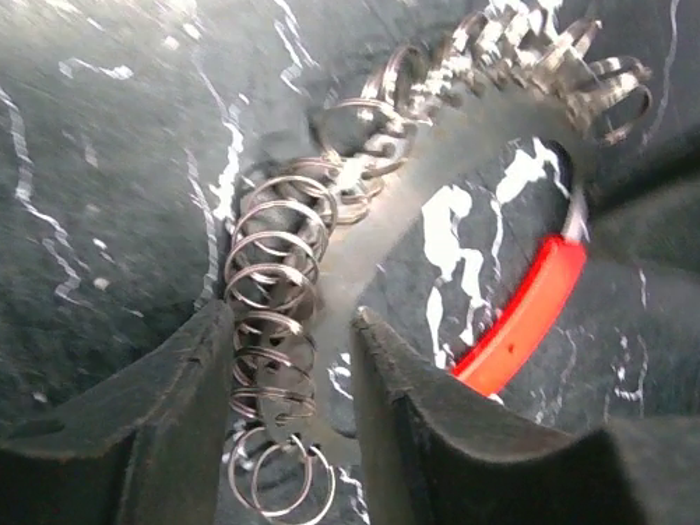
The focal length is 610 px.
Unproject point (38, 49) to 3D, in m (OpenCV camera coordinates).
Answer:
(-0.062, -0.042, 0.113)

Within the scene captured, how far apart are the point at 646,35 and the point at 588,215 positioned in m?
0.060

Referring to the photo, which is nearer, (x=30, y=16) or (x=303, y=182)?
(x=30, y=16)

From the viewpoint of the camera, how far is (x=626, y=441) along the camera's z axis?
34mm

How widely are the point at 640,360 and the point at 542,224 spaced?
0.086 meters

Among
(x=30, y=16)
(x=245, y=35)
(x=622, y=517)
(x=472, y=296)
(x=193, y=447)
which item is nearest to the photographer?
(x=622, y=517)

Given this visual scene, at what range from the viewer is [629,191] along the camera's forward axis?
19.2cm

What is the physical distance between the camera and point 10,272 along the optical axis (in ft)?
0.399

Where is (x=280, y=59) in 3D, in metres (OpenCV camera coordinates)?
(-0.016, -0.048, 0.139)

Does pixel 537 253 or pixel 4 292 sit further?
pixel 537 253

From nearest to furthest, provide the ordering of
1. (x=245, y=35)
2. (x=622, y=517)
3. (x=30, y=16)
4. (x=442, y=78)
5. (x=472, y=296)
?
(x=622, y=517)
(x=30, y=16)
(x=245, y=35)
(x=442, y=78)
(x=472, y=296)

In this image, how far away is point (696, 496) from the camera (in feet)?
0.107

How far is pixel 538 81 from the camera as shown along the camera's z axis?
6.96 inches

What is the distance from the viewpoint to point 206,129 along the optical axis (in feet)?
0.441

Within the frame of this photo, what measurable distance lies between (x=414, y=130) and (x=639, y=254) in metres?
0.075

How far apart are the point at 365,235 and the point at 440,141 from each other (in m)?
0.033

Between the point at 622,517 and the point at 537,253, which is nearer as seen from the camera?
the point at 622,517

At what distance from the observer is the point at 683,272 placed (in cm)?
17.6

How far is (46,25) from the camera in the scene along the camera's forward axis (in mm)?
113

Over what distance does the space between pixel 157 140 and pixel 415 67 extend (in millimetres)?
70

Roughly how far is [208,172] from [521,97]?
9.4cm

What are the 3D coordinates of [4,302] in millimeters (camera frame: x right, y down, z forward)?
(-73, 9, 122)

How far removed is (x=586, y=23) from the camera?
184 mm
